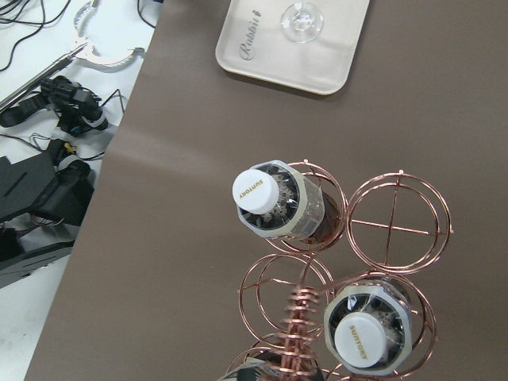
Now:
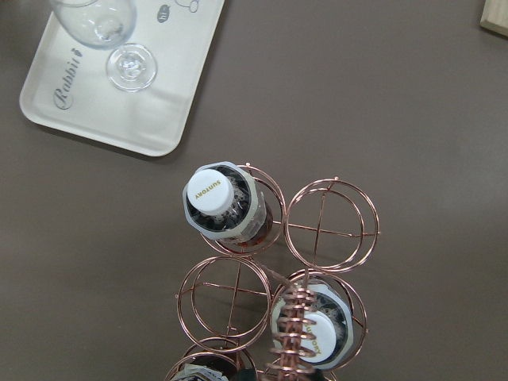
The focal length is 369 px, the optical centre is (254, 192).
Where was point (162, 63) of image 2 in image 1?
[327, 17]
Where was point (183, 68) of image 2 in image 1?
[345, 20]
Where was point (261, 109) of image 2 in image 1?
[415, 52]
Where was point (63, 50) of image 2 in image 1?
[246, 12]
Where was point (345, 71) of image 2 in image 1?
[494, 15]
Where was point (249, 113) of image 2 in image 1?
[404, 55]
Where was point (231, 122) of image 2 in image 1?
[388, 64]
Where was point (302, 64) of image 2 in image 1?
[452, 11]
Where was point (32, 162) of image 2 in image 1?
[225, 102]
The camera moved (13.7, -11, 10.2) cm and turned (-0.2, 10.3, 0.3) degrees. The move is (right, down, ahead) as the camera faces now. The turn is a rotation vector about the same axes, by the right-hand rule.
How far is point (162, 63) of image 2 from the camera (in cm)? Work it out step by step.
Match in image 1: (327, 17)
Lens distortion: small
Without the rotation = (327, 17) rotated by (0.2, -10.3, -0.3) degrees = (259, 19)
Disparity in x = 259 - 162 = 97 px
Pixels from centre = 259 - 254 = 5 px
Depth = (focal length * move right - pixels from centre * move ahead) / disparity = (369 * 13.7 - 5 * 10.2) / 97 = (5055.3 - 51) / 97 = 5004.3 / 97 = 51.6 cm
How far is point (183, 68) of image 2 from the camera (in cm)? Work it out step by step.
Match in image 1: (345, 20)
Lens distortion: small
Without the rotation = (345, 20) rotated by (0.2, -10.3, -0.3) degrees = (276, 23)
Disparity in x = 276 - 183 = 93 px
Pixels from centre = 276 - 254 = 22 px
Depth = (focal length * move right - pixels from centre * move ahead) / disparity = (369 * 13.7 - 22 * 10.2) / 93 = (5055.3 - 224.4) / 93 = 4830.9 / 93 = 51.9 cm
